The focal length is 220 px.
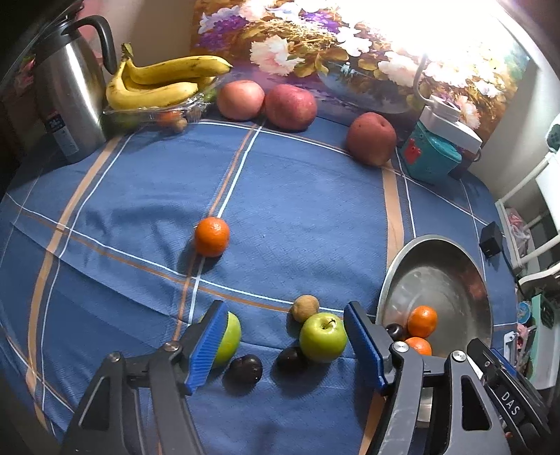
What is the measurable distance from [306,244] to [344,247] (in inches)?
1.65

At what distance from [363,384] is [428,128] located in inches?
13.77

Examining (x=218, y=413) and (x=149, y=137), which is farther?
(x=149, y=137)

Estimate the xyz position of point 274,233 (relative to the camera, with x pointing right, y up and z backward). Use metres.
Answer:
(-0.009, 0.013, -0.219)

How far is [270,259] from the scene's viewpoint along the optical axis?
20.8 cm

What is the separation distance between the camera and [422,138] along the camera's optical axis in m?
0.255

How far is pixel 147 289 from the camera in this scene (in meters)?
0.174

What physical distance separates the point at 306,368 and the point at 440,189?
373 millimetres

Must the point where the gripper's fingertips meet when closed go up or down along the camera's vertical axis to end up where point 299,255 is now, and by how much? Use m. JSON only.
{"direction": "up", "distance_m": 0.026}

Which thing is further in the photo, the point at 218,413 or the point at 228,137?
the point at 228,137

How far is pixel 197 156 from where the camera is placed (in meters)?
0.245

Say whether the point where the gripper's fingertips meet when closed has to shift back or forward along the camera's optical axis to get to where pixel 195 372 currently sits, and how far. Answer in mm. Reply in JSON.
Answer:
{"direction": "back", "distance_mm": 69}

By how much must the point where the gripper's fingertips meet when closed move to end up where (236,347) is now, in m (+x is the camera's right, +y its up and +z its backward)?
(-0.037, -0.045, -0.021)

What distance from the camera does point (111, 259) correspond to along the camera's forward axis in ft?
0.580

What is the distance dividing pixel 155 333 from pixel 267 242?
0.142m

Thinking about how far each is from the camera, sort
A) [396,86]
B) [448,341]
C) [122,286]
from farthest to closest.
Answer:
1. [396,86]
2. [448,341]
3. [122,286]

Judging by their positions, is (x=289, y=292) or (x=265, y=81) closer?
(x=289, y=292)

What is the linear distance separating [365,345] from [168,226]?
209 mm

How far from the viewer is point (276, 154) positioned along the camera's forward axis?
264mm

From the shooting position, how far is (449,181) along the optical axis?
333 mm

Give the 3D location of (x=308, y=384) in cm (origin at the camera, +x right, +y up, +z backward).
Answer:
(2.3, -12.5, -16.6)

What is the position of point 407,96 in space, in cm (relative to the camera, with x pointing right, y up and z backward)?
(20.9, 25.2, -24.9)

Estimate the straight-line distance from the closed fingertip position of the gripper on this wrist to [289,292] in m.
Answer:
0.069

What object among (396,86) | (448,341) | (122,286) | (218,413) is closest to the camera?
(218,413)

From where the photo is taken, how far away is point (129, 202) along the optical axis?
204 mm

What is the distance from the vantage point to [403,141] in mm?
322

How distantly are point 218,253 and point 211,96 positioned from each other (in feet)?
0.846
